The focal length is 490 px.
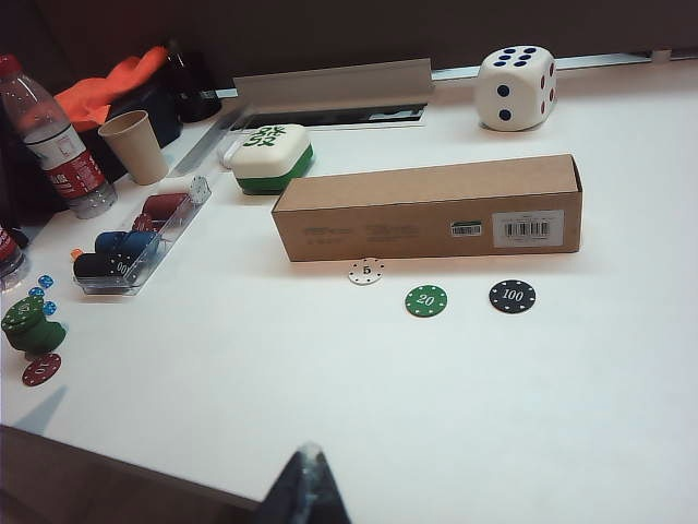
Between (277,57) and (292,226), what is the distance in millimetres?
506

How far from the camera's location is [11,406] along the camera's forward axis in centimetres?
47.7

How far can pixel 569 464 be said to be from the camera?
322mm

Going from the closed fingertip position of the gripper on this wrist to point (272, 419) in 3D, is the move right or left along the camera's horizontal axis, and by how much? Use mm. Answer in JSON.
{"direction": "left", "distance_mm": 58}

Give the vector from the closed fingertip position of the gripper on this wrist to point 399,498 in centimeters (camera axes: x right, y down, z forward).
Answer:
(3.8, 12.0, 23.3)

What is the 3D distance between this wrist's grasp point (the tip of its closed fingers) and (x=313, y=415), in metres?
0.31

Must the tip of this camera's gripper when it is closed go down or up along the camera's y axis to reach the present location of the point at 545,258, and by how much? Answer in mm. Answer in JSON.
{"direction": "up", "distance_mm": 39}

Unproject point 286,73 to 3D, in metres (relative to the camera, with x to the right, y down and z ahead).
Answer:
(-0.120, -0.325, 0.866)

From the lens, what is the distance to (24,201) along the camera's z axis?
2.404ft

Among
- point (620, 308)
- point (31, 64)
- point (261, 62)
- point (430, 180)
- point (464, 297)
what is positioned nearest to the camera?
point (620, 308)

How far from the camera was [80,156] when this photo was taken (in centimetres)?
69.4

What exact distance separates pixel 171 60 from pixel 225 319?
0.63 m

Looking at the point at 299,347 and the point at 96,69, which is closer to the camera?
the point at 299,347

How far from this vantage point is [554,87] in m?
0.65

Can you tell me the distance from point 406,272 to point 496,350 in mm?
128

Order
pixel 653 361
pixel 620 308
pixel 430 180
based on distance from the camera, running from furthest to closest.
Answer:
pixel 430 180, pixel 620 308, pixel 653 361

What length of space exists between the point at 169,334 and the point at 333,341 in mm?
177

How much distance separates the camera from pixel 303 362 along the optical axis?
1.426ft

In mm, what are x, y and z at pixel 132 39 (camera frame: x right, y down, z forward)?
(-433, -428, 968)

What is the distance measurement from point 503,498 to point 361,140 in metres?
0.54

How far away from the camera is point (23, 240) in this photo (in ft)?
2.30

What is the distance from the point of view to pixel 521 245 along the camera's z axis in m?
0.47

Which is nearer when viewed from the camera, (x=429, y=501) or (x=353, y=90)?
(x=429, y=501)

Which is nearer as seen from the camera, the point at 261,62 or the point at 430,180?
the point at 430,180

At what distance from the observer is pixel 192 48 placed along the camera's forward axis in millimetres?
938

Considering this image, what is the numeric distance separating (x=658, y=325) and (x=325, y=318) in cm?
27.6

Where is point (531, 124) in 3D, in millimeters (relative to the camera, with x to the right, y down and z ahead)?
(227, -174, 640)
